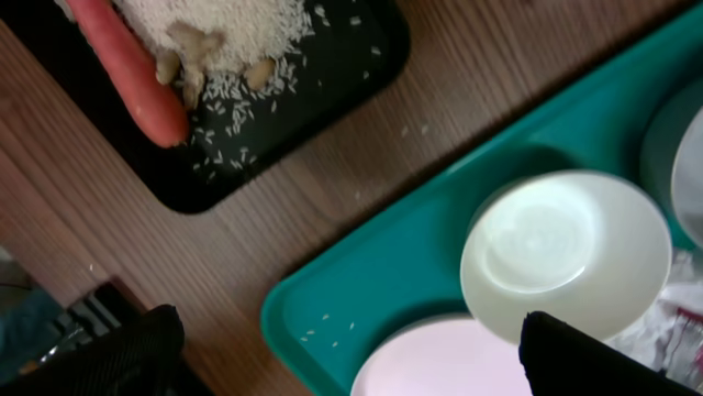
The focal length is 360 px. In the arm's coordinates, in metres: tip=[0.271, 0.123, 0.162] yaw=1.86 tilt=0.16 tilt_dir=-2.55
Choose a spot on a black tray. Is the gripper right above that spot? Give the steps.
Black tray: at (345, 73)
Where the gripper would land: (363, 175)
Error right in the image: about -0.014 m
Error up in the image: about 0.070 m
Image right, in the arm's axes = (cos(yaw), sin(yaw)) = (cos(1.86), sin(1.86)) = (-0.285, 0.958)
Image up, in the arm's axes = (-sin(yaw), cos(yaw)) = (-0.958, -0.285)
Move = error right * image right + error up * image up = -0.014 * (-0.285, 0.958) + 0.070 * (-0.958, -0.285) = (-0.063, -0.033) m
Target = tip + move = (0.271, 0.123) + (-0.063, -0.033) = (0.208, 0.090) m
Distance to move = sqrt((-0.063)^2 + (-0.033)^2) = 0.071 m
Lined up (within 0.02 m)? 0.071 >= 0.02, so no
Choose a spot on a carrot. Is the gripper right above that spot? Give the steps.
Carrot: at (149, 99)
Where the gripper would land: (363, 175)
Error right in the image: about -0.133 m
Error up in the image: about 0.053 m
Image right, in the arm's axes = (cos(yaw), sin(yaw)) = (cos(1.86), sin(1.86)) = (-0.285, 0.958)
Image up, in the arm's axes = (-sin(yaw), cos(yaw)) = (-0.958, -0.285)
Move = error right * image right + error up * image up = -0.133 * (-0.285, 0.958) + 0.053 * (-0.958, -0.285) = (-0.013, -0.143) m
Target = tip + move = (0.271, 0.123) + (-0.013, -0.143) = (0.258, -0.020) m
Distance to move = sqrt((-0.013)^2 + (-0.143)^2) = 0.144 m
Lined up (within 0.02 m)? 0.144 >= 0.02, so no
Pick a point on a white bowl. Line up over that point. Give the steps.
White bowl: at (567, 256)
Where the gripper would land: (363, 175)
Error right in the image: about 0.149 m
Error up in the image: about -0.054 m
Image right, in the arm's axes = (cos(yaw), sin(yaw)) = (cos(1.86), sin(1.86)) = (-0.285, 0.958)
Image up, in the arm's axes = (-sin(yaw), cos(yaw)) = (-0.958, -0.285)
Move = error right * image right + error up * image up = 0.149 * (-0.285, 0.958) + (-0.054) * (-0.958, -0.285) = (0.009, 0.158) m
Target = tip + move = (0.271, 0.123) + (0.009, 0.158) = (0.280, 0.281) m
Distance to move = sqrt(0.009^2 + 0.158^2) = 0.158 m
Lined up already (within 0.02 m)? 0.158 >= 0.02, so no
